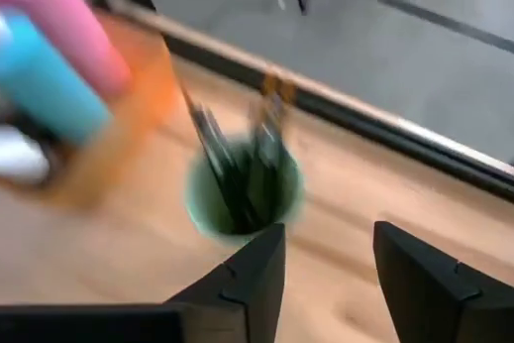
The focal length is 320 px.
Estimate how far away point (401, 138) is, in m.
0.344
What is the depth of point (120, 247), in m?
0.302
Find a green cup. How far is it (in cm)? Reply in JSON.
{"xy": [209, 212], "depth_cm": 23.3}
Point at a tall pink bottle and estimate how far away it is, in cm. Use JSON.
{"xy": [63, 18], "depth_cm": 26.7}
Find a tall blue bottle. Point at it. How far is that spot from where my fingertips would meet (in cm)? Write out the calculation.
Where the fingertips would meet: at (334, 233), depth ≈ 10.9 cm
Tall blue bottle: at (26, 67), depth ≈ 21.7 cm
Forward = object depth - fingertip depth = 21.7 - 10.9 = 10.8 cm
Right of the fingertips ≈ -20.1 cm
Down from the fingertips ≈ -9.5 cm
Total distance = √(forward² + right² + down²) = √(10.8² + (-20.1)² + (-9.5)²) = 24.7 cm
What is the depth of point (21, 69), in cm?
21.6
